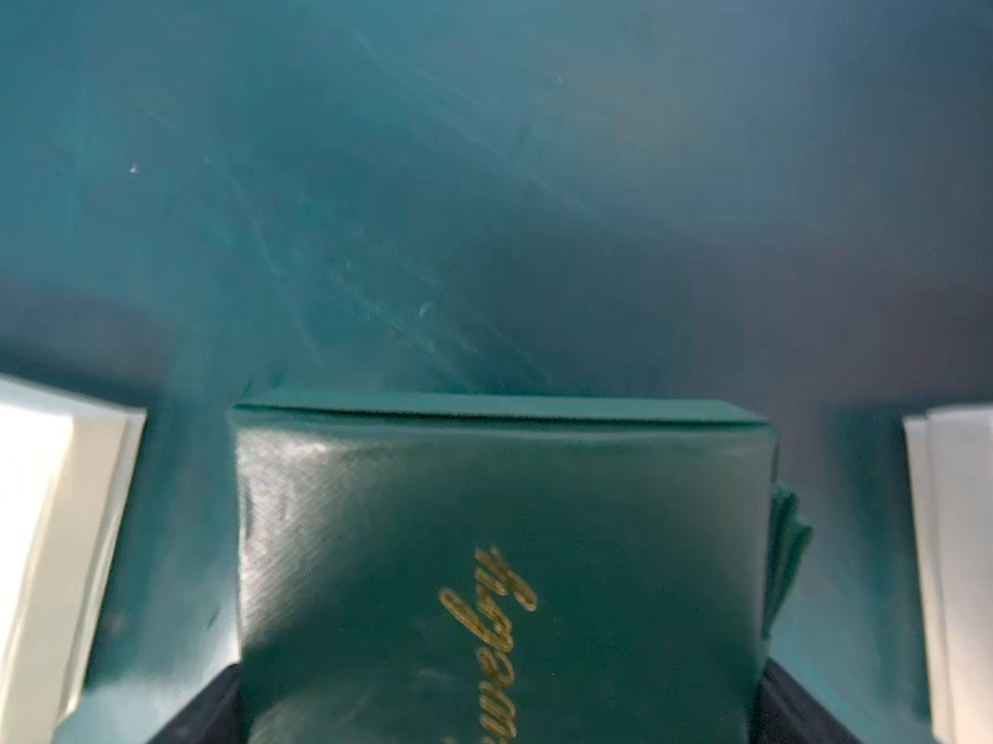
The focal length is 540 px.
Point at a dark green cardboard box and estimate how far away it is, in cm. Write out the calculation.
Location: (515, 570)
Edge pixels: (243, 646), (763, 646)
Size in pixels = 763 - 243 = 520 px
Actual size ~ 7.9 cm
Distance = focal length * actual size / size in pixels = 540 * 7.9 / 520 = 8.2 cm
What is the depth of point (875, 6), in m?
0.16
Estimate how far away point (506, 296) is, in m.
0.16
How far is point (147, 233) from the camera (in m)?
0.16
